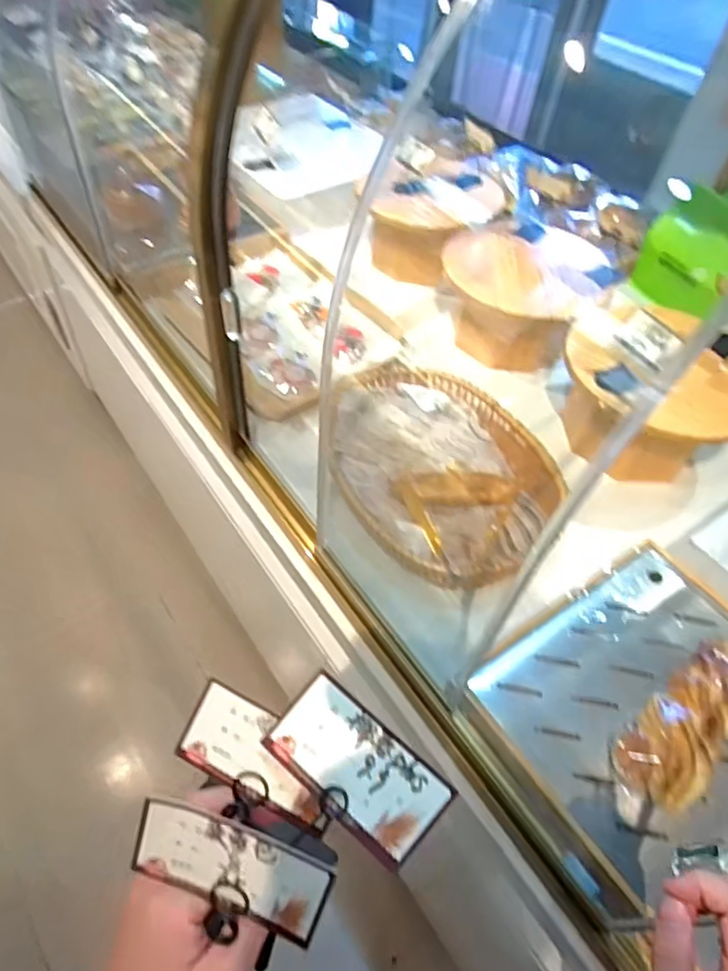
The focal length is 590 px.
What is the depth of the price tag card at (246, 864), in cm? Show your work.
Edges: (134, 853), (324, 907)
Actual size ≈ 8.8 cm
Apparent size = √((324 - 134)² + (907 - 853)²) = 198 px
Distance from the camera = focal length · actual size / apparent size = 590 · 8.8 / 198 = 26.2 cm
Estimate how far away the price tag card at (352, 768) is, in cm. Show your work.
Edges: (289, 706), (426, 833)
Actual size ≈ 9.2 cm
Apparent size = √((426 - 289)² + (833 - 706)²) = 187 px
Distance from the camera = focal length · actual size / apparent size = 590 · 9.2 / 187 = 29.0 cm
